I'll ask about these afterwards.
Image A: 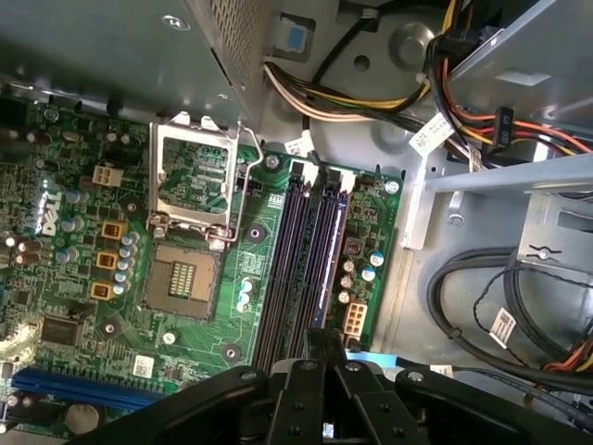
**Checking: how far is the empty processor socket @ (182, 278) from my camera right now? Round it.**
22 centimeters

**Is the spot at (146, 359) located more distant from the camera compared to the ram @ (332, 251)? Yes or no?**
Yes

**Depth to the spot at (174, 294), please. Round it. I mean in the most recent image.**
22 centimeters

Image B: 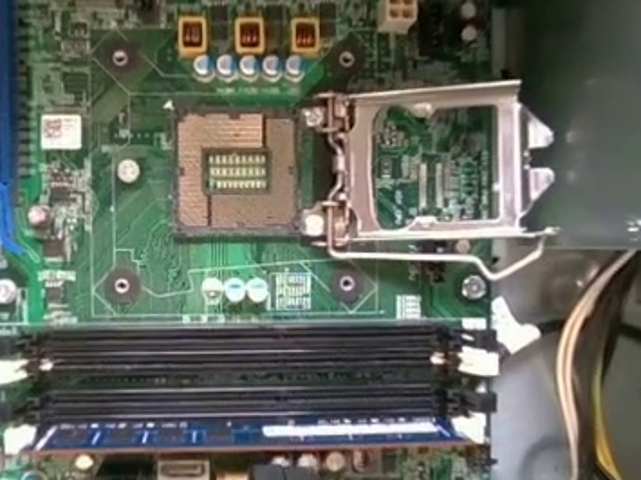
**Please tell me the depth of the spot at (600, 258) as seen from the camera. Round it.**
26 centimeters

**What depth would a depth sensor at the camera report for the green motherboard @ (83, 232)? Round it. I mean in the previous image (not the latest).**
22 centimeters

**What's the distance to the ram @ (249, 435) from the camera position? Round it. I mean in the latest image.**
22 centimeters

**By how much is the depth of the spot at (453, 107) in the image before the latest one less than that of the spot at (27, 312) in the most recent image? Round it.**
4 centimeters

